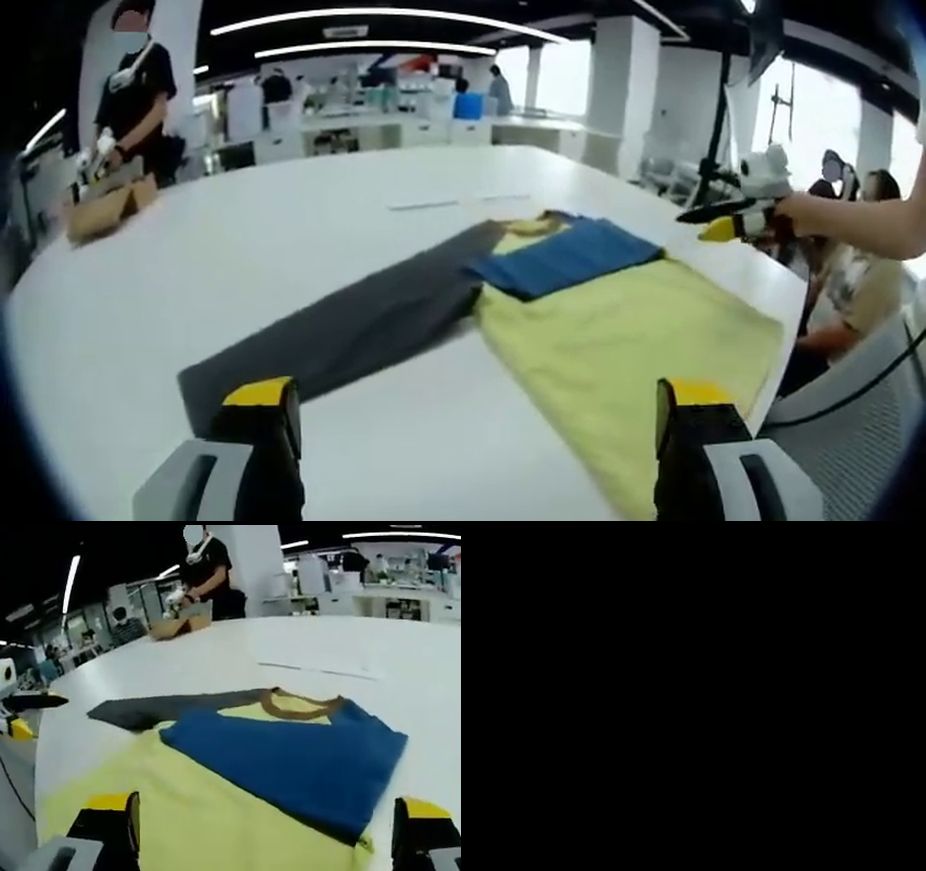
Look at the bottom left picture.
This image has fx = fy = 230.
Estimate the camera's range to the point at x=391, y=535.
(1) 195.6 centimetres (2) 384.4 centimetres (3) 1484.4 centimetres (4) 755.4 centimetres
(2) 384.4 centimetres

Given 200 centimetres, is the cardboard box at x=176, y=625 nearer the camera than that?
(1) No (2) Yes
(2) Yes

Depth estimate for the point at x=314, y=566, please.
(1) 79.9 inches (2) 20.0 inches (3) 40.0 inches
(1) 79.9 inches

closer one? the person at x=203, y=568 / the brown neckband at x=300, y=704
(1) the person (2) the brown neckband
(2) the brown neckband

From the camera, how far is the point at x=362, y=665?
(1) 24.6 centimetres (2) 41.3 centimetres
(2) 41.3 centimetres

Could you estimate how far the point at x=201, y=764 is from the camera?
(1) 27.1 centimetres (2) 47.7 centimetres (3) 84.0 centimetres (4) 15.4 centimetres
(1) 27.1 centimetres

